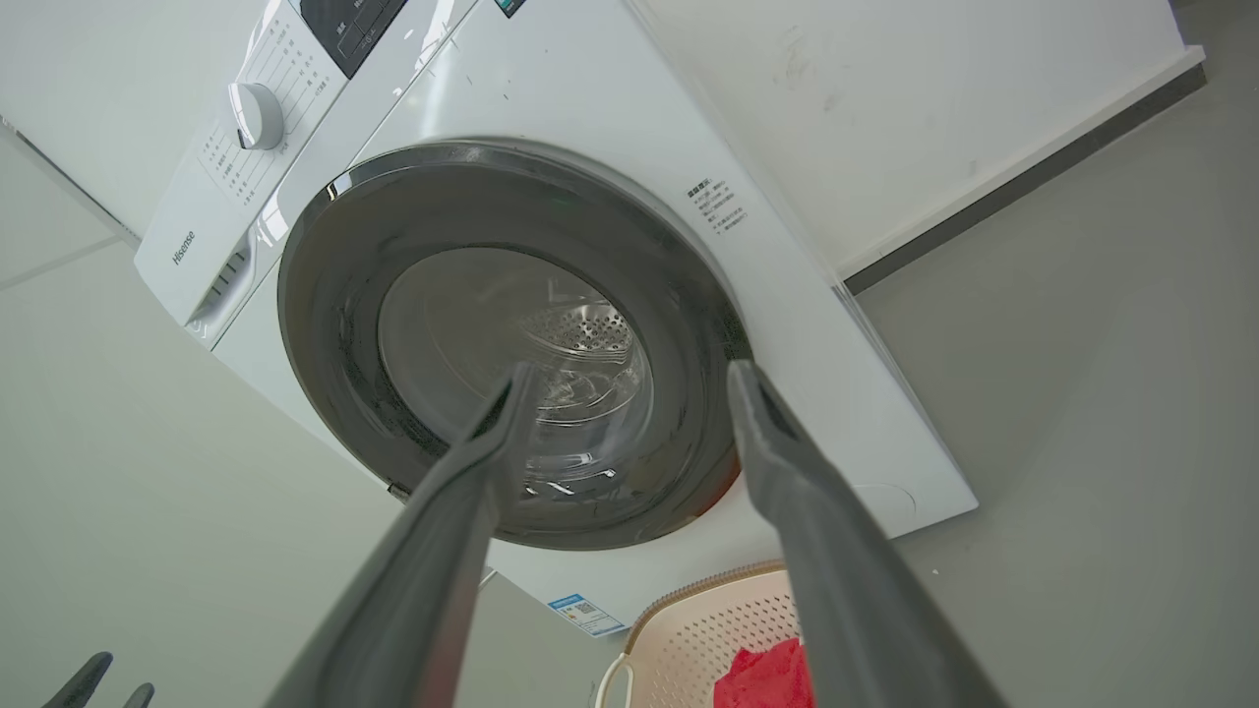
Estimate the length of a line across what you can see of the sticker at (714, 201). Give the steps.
True span ≈ 4.6 cm
Endpoints: (701, 181), (732, 227)
Apparent span = √((732 − 701)² + (227 − 181)²) = 55 px
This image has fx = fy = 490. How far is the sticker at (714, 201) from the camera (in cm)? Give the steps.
Distance from the camera = focal length × true span / apparent span = 490 × 4.6 / 55 = 41.0 cm
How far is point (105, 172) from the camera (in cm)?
107.8
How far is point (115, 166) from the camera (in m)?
1.068
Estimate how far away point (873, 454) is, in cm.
53.1
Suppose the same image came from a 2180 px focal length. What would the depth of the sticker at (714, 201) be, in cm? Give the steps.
Distance from the camera = focal length × true span / apparent span = 2180 × 4.6 / 55 = 182.3 cm
